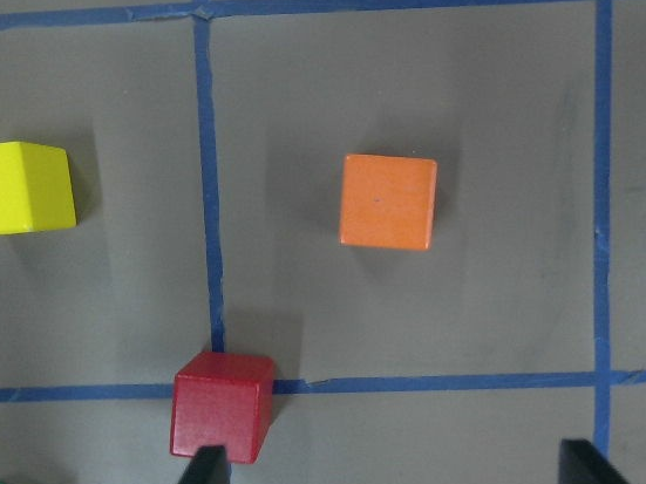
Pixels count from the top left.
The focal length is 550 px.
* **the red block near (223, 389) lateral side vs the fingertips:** Left.
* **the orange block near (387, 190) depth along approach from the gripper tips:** 13.9 centimetres.
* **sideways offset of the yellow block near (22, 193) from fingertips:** Left: 18.9 centimetres.
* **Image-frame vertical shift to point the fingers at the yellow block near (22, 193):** Up.
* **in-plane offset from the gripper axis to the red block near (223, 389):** Left: 8.2 centimetres, then down: 3.1 centimetres.
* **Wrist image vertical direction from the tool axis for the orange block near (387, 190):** Up.
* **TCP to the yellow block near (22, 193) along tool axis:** 14.3 centimetres.
